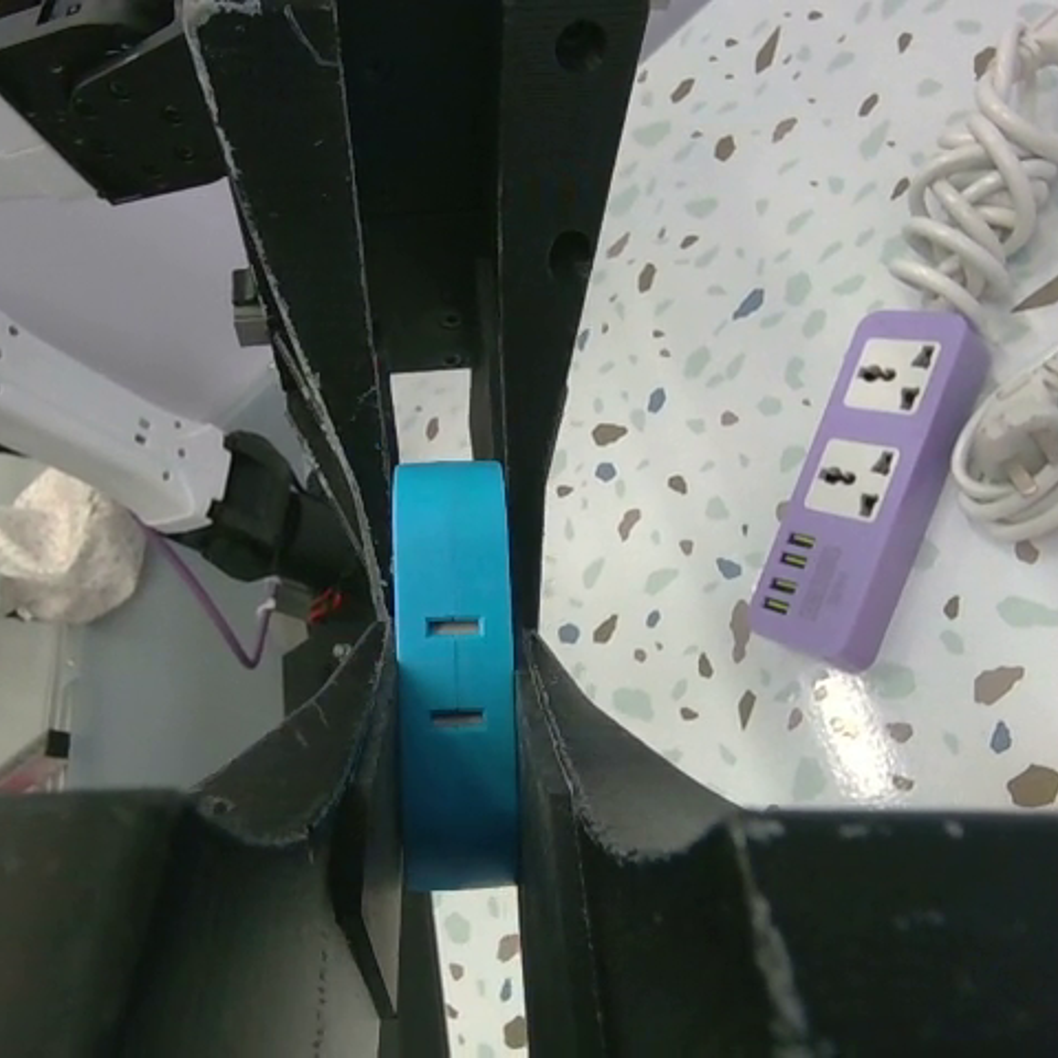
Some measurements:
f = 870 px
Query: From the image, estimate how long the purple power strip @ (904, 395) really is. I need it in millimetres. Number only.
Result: 156
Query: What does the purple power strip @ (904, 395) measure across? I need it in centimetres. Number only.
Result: 5.6
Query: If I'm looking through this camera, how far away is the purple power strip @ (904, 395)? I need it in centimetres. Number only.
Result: 37.2
